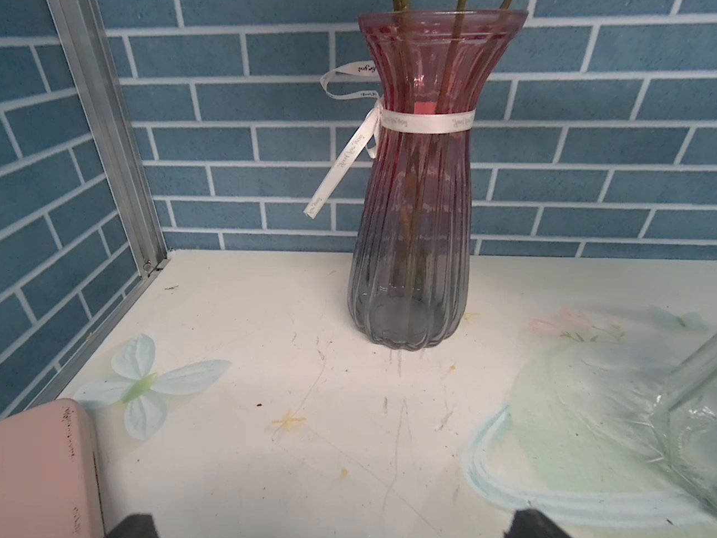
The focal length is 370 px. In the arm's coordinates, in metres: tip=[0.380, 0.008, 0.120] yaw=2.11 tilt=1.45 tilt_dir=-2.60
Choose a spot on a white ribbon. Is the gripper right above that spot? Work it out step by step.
White ribbon: pixel (427, 121)
Going straight down, the gripper lands: below the image
Error right in the image ≈ 0.060 m
Error up in the image ≈ 0.202 m
Image right, in the arm's axes = (cos(yaw), sin(yaw)) = (cos(2.11), sin(2.11)) = (-0.513, 0.858)
Image up, in the arm's axes = (-sin(yaw), cos(yaw)) = (-0.858, -0.513)
Move = error right * image right + error up * image up = 0.060 * (-0.513, 0.858) + 0.202 * (-0.858, -0.513) = (-0.204, -0.052) m
New position = tip + move = (0.380, 0.008) + (-0.204, -0.052) = (0.176, -0.044) m
Distance to move = sqrt((-0.204)^2 + (-0.052)^2) = 0.211 m
Lined up (within 0.02 m)? 0.211 >= 0.02, so no
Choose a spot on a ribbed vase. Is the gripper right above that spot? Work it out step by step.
Ribbed vase: pixel (410, 208)
Going straight down, the gripper lands: below the image
Error right in the image ≈ 0.056 m
Error up in the image ≈ 0.203 m
Image right, in the arm's axes = (cos(yaw), sin(yaw)) = (cos(2.11), sin(2.11)) = (-0.513, 0.858)
Image up, in the arm's axes = (-sin(yaw), cos(yaw)) = (-0.858, -0.513)
Move = error right * image right + error up * image up = 0.056 * (-0.513, 0.858) + 0.203 * (-0.858, -0.513) = (-0.203, -0.056) m
New position = tip + move = (0.380, 0.008) + (-0.203, -0.056) = (0.177, -0.048) m
Distance to move = sqrt((-0.203)^2 + (-0.056)^2) = 0.211 m
Lined up (within 0.02 m)? 0.211 >= 0.02, so no
